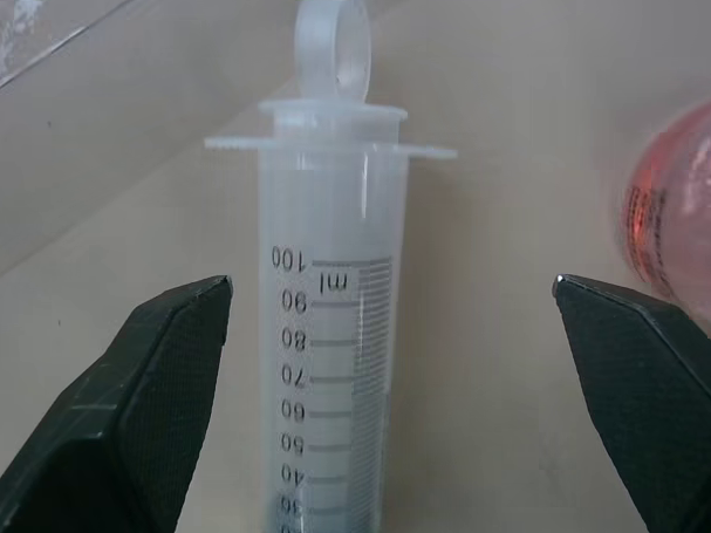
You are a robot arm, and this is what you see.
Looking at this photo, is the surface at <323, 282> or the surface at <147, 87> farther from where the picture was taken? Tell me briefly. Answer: The surface at <147, 87> is further away.
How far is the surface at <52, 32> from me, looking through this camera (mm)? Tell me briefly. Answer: It's about 121 mm away.
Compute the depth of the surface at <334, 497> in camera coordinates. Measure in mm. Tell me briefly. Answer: Maybe 116 mm.
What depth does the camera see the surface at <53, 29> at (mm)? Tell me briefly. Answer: Its depth is about 121 mm.
